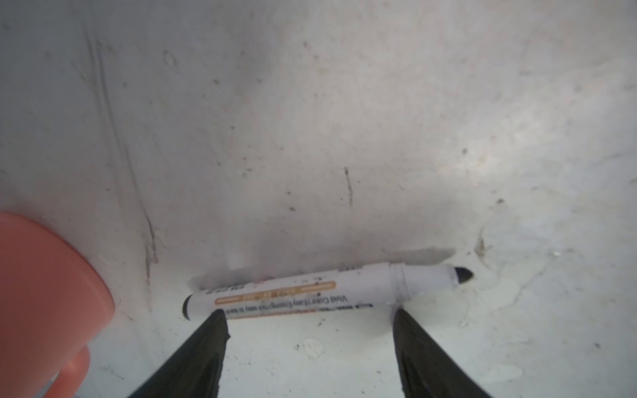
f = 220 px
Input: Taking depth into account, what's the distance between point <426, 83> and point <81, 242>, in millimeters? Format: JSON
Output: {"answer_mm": 183}
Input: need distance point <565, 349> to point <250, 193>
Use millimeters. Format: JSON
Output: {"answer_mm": 128}
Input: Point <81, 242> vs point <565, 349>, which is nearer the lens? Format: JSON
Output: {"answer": "point <565, 349>"}
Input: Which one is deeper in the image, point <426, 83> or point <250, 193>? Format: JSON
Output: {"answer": "point <250, 193>"}
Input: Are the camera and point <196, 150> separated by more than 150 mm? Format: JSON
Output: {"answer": false}
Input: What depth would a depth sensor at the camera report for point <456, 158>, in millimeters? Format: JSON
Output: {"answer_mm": 62}
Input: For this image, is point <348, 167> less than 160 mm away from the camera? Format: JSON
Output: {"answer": true}
